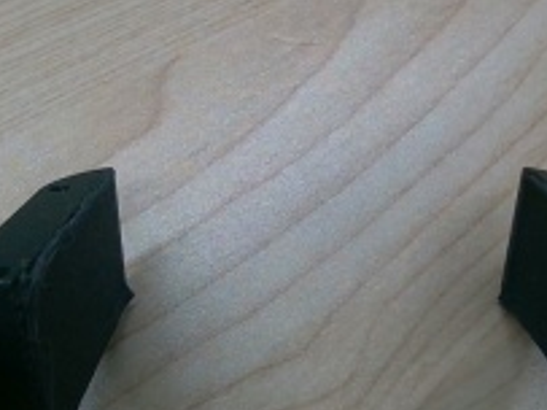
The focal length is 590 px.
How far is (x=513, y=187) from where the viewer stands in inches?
4.49

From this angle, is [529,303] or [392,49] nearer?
[529,303]

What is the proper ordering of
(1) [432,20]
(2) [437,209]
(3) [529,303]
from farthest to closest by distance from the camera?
(1) [432,20], (2) [437,209], (3) [529,303]

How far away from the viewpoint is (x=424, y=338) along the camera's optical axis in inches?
3.95

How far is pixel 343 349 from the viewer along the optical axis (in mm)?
99

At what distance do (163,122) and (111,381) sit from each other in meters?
0.052

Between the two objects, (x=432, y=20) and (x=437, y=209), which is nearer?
(x=437, y=209)

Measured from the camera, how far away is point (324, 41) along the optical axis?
131mm

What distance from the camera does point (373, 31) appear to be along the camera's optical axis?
0.132 meters

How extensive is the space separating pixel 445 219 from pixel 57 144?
0.078 metres

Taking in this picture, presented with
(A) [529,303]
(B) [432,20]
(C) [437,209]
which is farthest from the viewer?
(B) [432,20]

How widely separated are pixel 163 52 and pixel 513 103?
0.076 meters

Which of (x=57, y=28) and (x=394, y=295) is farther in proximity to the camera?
(x=57, y=28)

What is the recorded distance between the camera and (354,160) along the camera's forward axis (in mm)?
117

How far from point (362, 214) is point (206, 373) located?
0.135 ft

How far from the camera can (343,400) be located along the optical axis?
9.6cm

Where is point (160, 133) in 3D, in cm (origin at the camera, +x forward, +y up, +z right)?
(12.0, 1.4, -2.3)

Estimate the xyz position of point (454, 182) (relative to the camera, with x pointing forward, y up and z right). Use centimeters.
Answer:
(11.5, 0.4, 3.5)

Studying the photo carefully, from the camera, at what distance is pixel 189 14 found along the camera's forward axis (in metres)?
0.134

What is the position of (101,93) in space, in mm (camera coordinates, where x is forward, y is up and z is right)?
(124, 23, -36)

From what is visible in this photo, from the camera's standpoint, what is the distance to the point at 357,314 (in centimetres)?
10.2

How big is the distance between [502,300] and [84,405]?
74 millimetres

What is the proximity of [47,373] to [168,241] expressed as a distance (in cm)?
4.2
